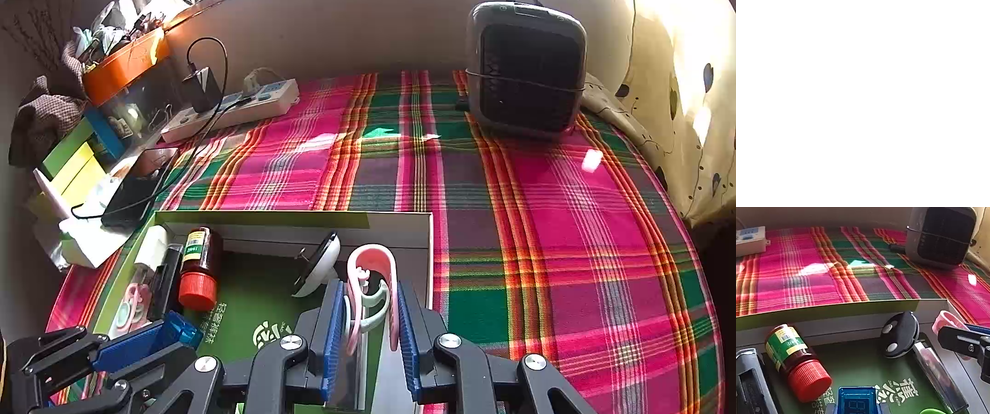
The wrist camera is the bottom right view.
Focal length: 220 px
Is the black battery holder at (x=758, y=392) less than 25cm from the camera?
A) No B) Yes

B)

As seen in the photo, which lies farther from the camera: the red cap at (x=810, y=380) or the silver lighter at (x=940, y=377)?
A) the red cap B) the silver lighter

B)

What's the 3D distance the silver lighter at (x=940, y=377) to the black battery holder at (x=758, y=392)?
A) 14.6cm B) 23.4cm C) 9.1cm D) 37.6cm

A)

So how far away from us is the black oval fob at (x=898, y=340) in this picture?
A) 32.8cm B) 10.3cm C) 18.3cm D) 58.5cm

C)

